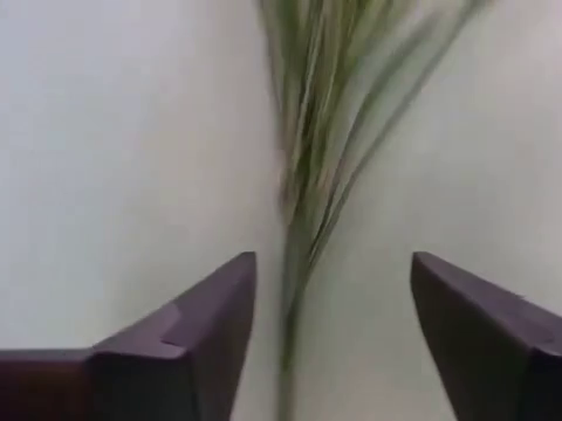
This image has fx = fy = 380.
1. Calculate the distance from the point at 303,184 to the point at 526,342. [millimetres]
Best guess: 89 mm.
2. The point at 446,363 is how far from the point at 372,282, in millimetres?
approx 46 mm
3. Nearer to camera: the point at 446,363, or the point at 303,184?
The point at 446,363 is closer.
